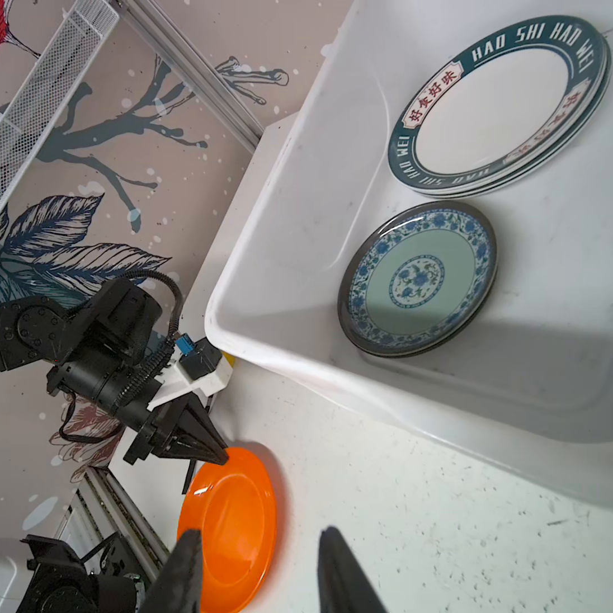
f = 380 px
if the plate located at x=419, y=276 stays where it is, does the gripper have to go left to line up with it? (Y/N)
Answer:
N
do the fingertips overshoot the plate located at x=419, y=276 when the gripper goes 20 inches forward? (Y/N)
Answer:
Y
